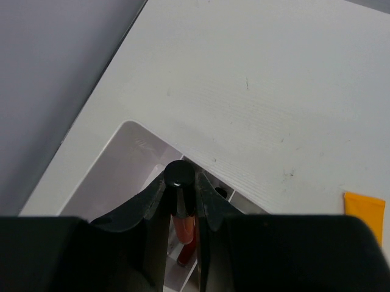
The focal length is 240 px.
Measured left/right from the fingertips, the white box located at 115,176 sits 6 centimeters to the left.
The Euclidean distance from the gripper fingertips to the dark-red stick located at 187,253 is 13 centimeters.
